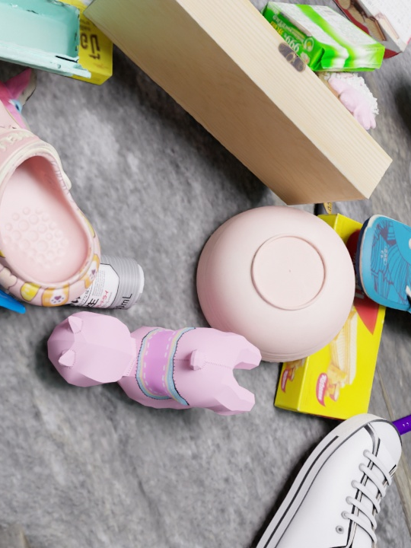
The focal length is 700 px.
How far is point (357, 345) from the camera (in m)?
0.693
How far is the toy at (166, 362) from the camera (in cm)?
55.7
